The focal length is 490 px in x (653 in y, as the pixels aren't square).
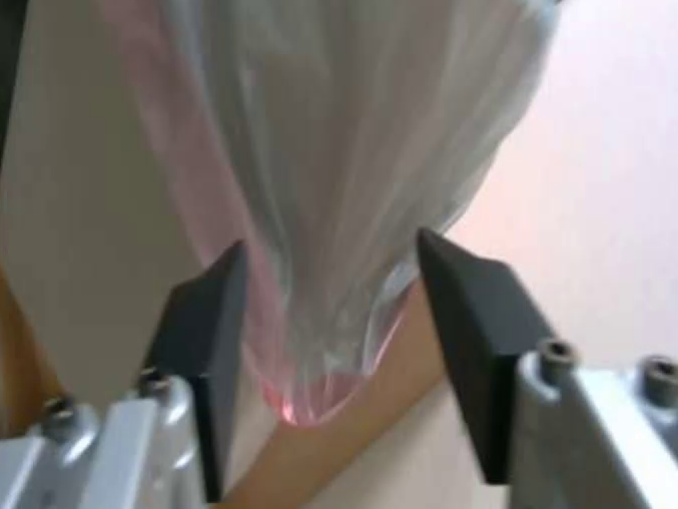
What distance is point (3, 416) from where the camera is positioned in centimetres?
50.1

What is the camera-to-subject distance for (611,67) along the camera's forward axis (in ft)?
2.13

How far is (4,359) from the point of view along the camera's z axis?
0.53 meters

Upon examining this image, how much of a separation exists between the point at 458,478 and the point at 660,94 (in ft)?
1.42

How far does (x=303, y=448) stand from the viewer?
537 mm

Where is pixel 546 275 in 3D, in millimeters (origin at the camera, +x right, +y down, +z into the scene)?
(257, 18, 630)

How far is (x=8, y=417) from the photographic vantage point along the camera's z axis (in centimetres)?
50.4

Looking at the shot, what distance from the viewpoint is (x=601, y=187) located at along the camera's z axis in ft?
2.05

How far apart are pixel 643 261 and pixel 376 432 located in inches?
13.84

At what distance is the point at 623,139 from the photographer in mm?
626

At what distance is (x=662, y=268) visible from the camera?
0.58 metres

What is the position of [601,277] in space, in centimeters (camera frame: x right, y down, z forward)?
(31.1, 1.9, 60.6)

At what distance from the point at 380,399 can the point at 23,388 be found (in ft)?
1.33

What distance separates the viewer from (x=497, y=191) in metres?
0.67

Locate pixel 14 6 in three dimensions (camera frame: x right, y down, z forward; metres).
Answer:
(-0.412, -0.237, 0.573)

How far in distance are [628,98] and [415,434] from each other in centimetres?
41.8
